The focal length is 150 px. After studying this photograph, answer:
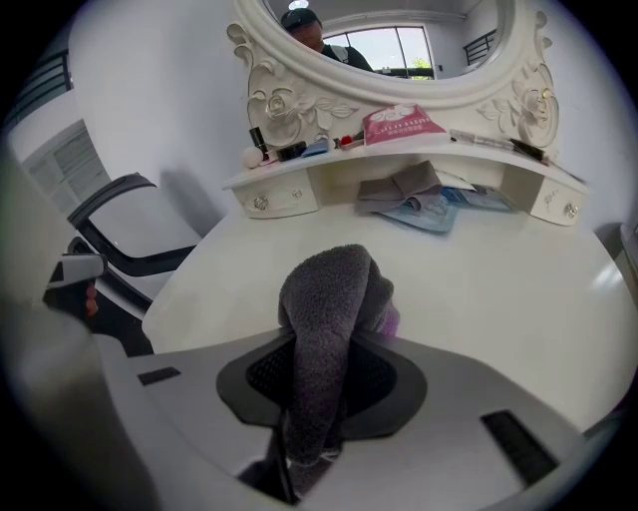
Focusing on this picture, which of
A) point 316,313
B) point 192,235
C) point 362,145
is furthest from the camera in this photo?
point 192,235

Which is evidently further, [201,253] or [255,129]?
[201,253]

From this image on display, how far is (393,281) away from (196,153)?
0.65m

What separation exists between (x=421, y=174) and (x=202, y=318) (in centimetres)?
35.6

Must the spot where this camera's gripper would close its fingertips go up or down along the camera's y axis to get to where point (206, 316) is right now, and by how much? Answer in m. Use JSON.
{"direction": "down", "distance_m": 0.026}

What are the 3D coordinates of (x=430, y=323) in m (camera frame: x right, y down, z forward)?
(0.086, 0.055, 0.100)

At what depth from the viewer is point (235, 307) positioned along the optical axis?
0.519 feet

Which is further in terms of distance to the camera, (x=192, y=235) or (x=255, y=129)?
(x=192, y=235)

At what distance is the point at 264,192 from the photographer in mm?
238

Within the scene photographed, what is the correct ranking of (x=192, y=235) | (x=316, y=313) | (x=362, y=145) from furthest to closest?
(x=192, y=235) > (x=362, y=145) > (x=316, y=313)

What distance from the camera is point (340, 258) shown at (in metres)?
0.10

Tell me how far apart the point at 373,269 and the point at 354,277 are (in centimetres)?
1.7

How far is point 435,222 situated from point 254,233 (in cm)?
28.5

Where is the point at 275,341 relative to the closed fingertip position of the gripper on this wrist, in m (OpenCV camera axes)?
(-0.019, -0.005, -0.031)

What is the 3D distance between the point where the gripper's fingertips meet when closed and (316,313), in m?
0.03

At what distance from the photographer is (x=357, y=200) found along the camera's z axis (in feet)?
0.82

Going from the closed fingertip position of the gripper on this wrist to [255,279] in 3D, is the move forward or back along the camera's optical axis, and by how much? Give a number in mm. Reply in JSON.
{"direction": "forward", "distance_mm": 75}

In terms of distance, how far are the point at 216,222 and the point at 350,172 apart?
24.34 inches

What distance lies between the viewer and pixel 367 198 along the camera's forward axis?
8.71 inches

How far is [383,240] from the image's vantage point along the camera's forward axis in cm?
17.4

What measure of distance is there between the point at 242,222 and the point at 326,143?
24.2cm

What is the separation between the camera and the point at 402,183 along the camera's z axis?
0.20 meters

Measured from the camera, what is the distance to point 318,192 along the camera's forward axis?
24.5 centimetres

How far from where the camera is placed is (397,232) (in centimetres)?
17.6

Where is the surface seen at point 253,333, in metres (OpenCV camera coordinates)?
(-0.067, 0.078, 0.131)

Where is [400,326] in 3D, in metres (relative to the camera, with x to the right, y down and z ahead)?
(0.062, 0.057, 0.106)
